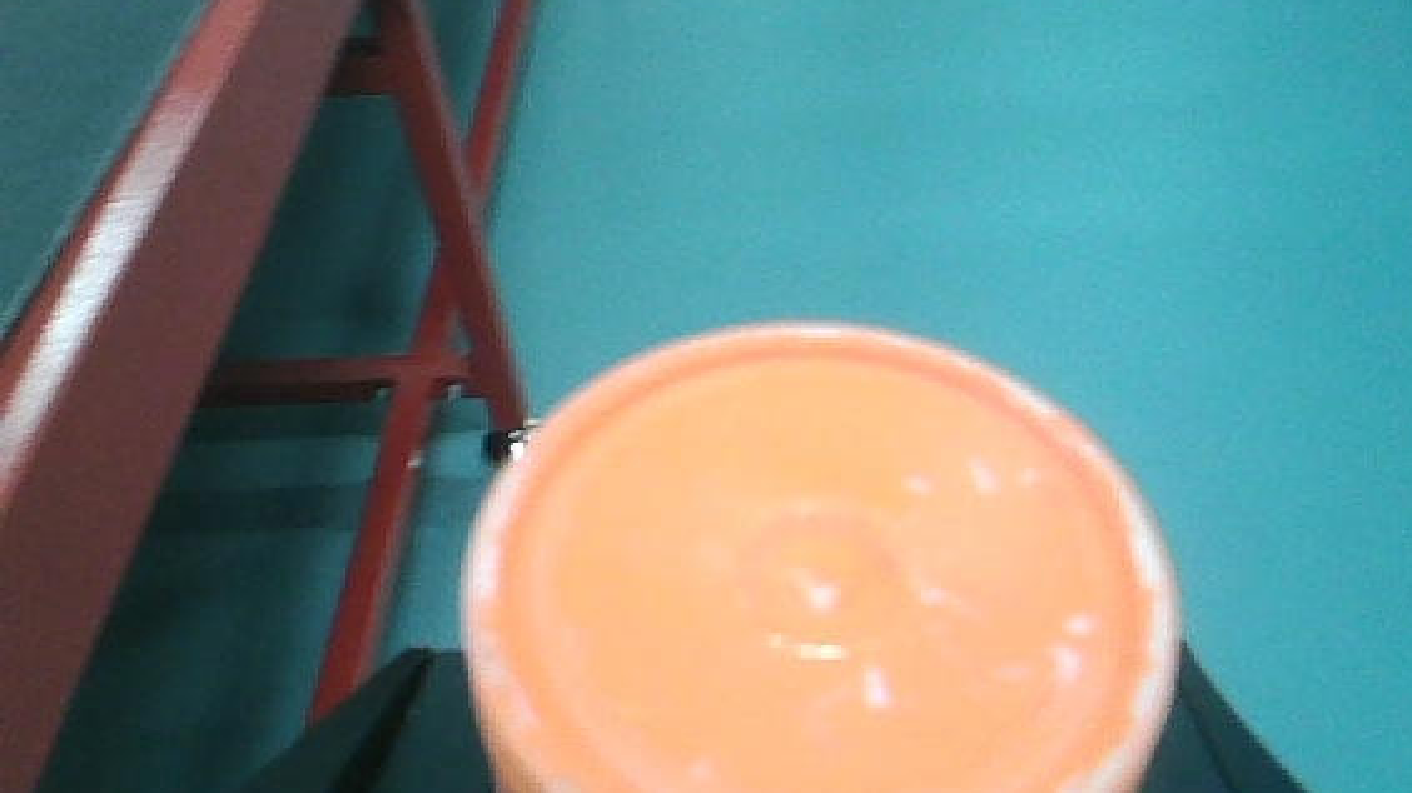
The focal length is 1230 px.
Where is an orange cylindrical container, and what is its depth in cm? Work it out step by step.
Pixel: (822, 606)
Edge pixels: (469, 676), (1175, 676)
Span in the image = 1175 − 469 = 706 px
Real span ≈ 5.0 cm
Distance = focal length × real span ÷ span in the image = 1230 × 5.0 ÷ 706 = 8.7 cm
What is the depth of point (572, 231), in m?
1.868
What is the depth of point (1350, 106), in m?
2.054
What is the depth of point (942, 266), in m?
1.789
